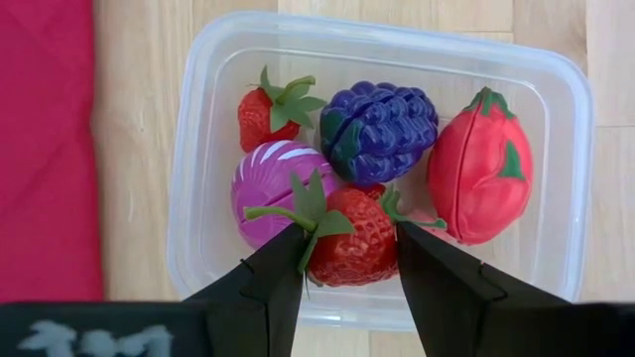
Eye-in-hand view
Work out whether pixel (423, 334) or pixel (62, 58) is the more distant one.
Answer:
It would be pixel (62, 58).
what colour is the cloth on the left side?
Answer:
the cloth on the left is a deep pinkish red.
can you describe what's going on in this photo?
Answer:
a black gripper is reaching over a clear plastic container and has its fingers around a toy strawberry. the container also holds other toy fruit, including a purple one, a dark blue bunch and a reddish-pink one. it sits on a light wood surface with a red cloth off to the left.
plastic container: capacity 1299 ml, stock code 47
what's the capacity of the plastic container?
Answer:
1299 ml
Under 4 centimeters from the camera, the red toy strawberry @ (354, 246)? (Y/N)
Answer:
N
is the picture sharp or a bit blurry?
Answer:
a bit soft and blurry
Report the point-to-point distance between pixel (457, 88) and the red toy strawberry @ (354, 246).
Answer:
About 14.2 centimeters apart.
